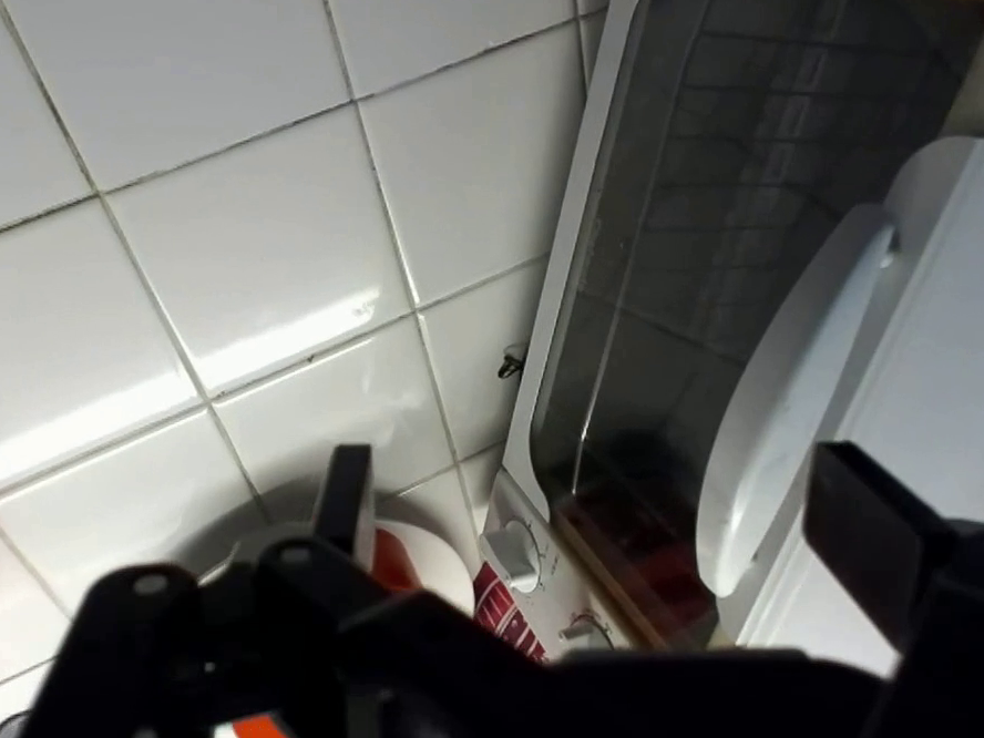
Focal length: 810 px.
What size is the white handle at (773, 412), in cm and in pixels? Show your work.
Actual span: about 14.1 cm
Edge pixels: (701, 576), (867, 205)
Span in the image = sqrt((867 - 701)^2 + (576 - 205)^2) = 406 px
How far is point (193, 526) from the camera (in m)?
0.431
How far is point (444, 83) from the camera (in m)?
0.362
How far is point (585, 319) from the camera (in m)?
0.405
